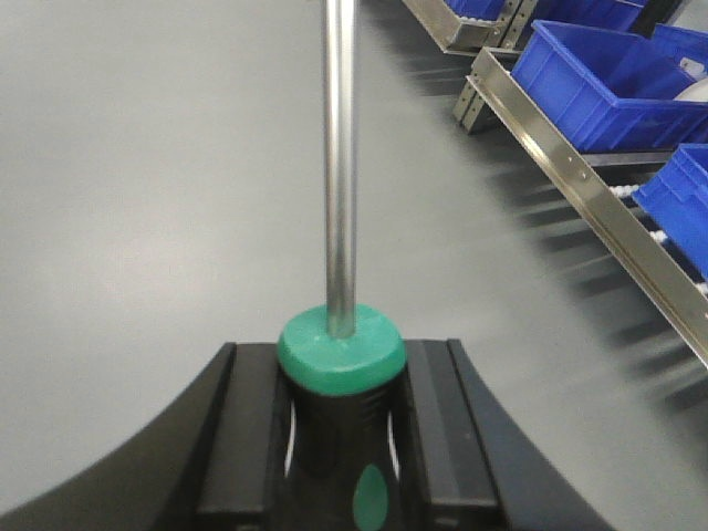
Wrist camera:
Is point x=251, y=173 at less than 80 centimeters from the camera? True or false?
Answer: false
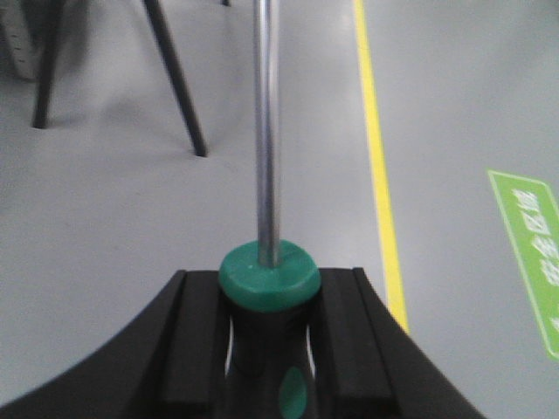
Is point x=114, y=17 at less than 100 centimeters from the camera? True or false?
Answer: false
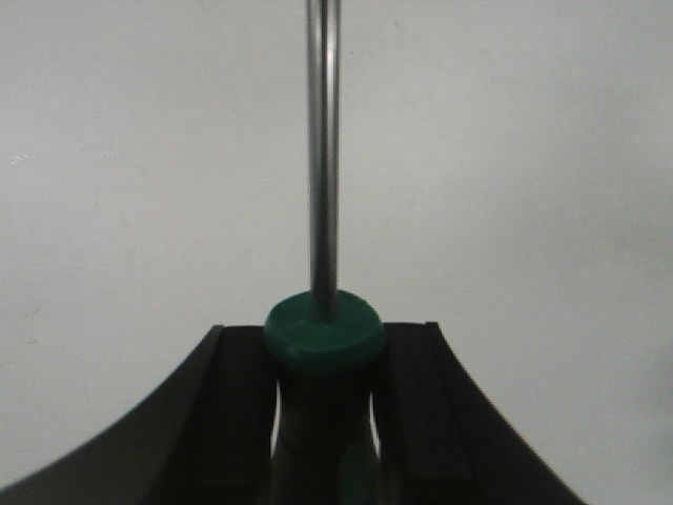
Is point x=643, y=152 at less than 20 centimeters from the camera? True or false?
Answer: false
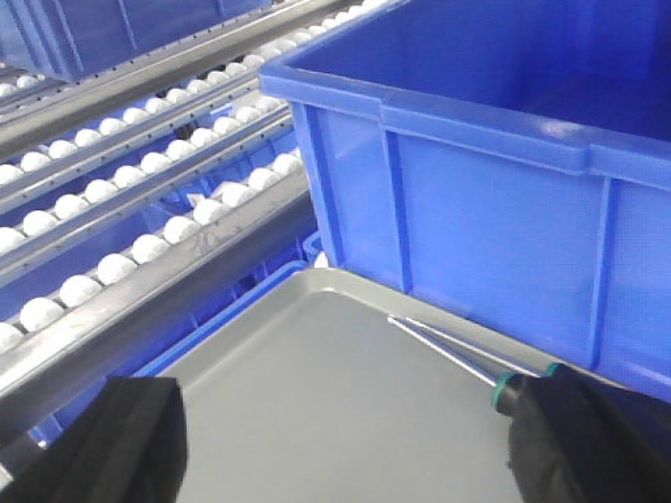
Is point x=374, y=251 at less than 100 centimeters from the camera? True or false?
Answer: true
